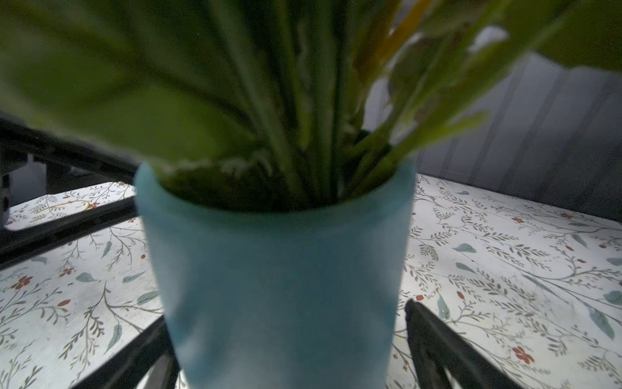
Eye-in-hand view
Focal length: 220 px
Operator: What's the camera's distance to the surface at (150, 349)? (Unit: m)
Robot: 0.068 metres
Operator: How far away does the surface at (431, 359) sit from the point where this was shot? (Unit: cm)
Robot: 8.3 centimetres
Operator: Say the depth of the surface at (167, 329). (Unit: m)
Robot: 0.075 metres
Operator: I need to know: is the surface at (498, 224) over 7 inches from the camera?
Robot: yep
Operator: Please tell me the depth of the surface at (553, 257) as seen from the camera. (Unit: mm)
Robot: 305 millimetres
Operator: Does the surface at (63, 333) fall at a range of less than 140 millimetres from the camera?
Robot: nope
